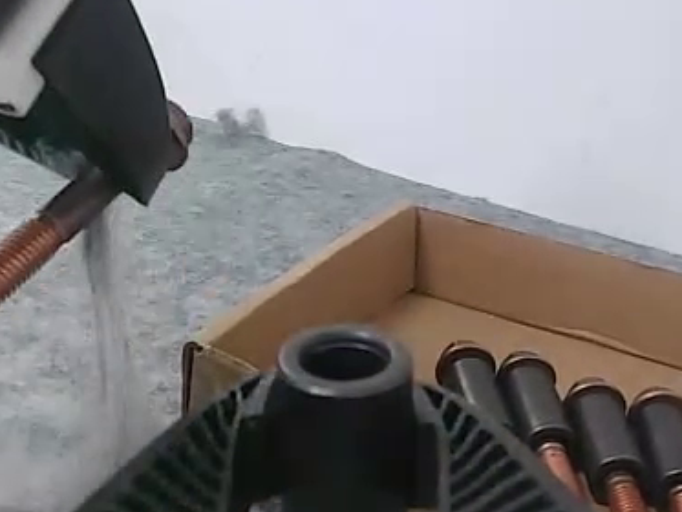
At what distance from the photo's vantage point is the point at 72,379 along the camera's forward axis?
0.282m

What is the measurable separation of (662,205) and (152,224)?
0.895 ft

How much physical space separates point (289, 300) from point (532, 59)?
0.840ft

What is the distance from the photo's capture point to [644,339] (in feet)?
1.065

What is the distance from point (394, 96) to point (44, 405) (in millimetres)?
311

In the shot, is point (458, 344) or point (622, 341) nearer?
point (458, 344)

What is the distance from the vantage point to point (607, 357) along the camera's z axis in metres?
0.327

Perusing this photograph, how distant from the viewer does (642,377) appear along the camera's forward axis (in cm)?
31.4

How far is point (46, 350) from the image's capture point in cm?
29.6

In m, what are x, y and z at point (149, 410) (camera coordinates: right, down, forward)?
(-0.061, 0.049, 0.272)

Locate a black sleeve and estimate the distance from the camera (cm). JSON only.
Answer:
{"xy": [341, 467], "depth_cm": 11.1}

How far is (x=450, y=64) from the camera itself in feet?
1.588

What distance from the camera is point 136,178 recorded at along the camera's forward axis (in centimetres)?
18.5

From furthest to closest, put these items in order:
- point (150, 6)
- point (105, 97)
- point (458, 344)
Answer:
1. point (150, 6)
2. point (458, 344)
3. point (105, 97)

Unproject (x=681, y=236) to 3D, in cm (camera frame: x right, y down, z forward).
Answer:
(18.8, -1.0, 44.4)

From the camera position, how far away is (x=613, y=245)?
0.450 meters

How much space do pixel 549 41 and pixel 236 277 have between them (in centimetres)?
22.1

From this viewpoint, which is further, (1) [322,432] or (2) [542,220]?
(2) [542,220]
